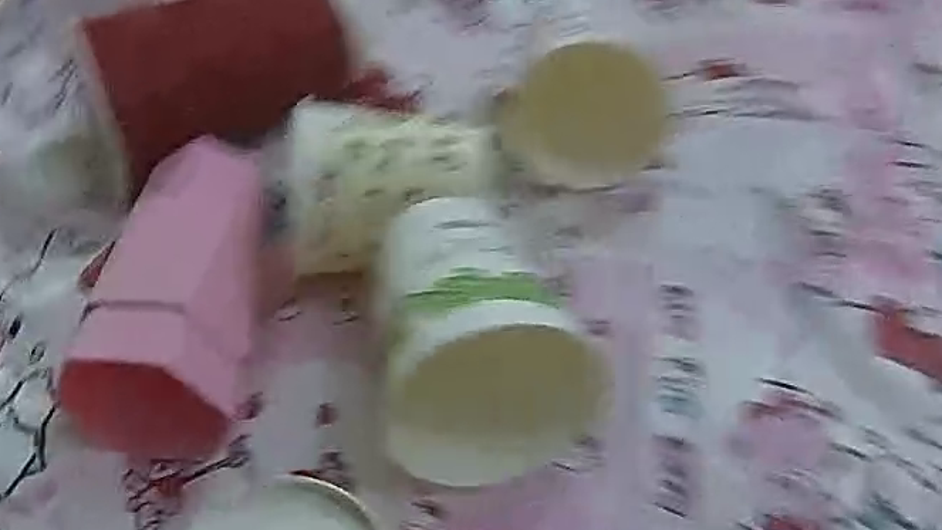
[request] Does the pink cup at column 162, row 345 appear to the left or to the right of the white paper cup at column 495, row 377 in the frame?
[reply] left
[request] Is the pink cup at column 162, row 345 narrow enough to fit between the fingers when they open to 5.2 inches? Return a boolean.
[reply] true
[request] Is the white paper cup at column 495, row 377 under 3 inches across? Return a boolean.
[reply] true
